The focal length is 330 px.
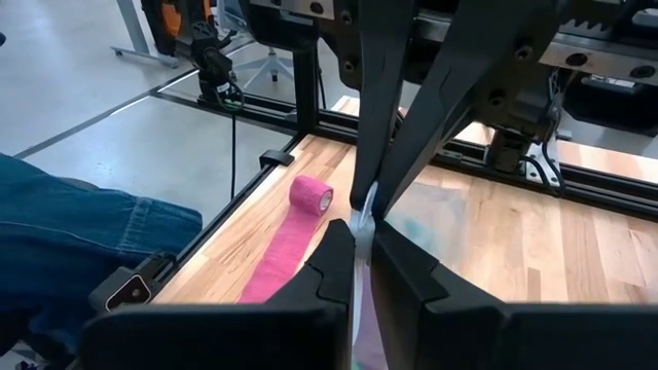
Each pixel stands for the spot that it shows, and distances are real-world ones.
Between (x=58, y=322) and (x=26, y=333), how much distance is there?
0.164 feet

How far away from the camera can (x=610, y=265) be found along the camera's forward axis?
17.04 inches

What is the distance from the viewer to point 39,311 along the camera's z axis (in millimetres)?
485

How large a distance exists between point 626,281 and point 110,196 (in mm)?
722

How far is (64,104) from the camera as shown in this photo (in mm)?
2305

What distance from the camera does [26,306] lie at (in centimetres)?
44.1

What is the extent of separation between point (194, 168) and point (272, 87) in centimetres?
105.8

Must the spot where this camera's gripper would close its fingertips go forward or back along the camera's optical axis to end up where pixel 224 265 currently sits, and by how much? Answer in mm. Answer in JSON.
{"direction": "forward", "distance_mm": 327}

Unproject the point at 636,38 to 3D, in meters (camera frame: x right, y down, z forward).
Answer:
(0.106, -0.049, 0.113)

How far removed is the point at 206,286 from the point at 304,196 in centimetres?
17.8

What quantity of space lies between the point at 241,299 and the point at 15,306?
0.312 metres

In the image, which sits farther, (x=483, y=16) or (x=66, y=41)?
(x=66, y=41)

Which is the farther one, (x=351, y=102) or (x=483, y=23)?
(x=351, y=102)

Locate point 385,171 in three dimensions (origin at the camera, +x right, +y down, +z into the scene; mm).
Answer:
(17, -4, 100)

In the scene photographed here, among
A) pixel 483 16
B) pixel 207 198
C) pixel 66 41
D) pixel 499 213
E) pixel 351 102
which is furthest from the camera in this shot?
pixel 66 41

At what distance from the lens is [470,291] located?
2.42 inches

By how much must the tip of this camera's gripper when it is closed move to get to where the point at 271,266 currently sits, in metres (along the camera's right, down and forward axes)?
(-0.082, 0.091, 0.324)

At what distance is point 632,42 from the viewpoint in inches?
4.43

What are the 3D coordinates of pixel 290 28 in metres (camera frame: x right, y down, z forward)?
(-0.019, -0.080, 0.171)

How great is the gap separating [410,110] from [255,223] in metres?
0.424

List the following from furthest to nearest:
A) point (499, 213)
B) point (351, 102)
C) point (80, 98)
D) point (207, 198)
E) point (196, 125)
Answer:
point (80, 98), point (196, 125), point (207, 198), point (351, 102), point (499, 213)

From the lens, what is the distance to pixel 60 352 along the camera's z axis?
0.500m

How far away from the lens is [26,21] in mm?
3722

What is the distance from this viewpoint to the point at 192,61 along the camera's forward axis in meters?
0.681

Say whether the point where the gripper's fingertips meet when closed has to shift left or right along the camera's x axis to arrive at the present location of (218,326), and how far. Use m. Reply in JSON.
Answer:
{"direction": "left", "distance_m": 0.022}

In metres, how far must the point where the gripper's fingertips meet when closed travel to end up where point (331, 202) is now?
0.424

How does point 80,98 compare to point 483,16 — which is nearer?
point 483,16
